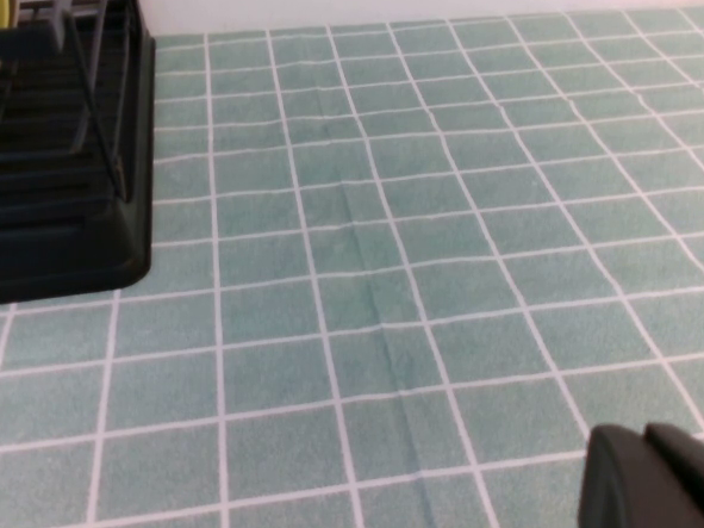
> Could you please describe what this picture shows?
The picture shows a mostly empty pale green surface with a white grid, part of a black slatted rack at the upper left, and a dark gripper tip at the lower right.
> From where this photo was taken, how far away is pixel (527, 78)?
about 54.4cm
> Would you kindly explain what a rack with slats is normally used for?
A slatted rack is normally used to hold items while letting air or water pass through.
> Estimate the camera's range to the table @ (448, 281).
about 38.1cm
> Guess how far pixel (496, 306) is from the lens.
about 36.8cm
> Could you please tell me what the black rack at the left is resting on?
The black rack is resting on a green surface with a grid of white lines.
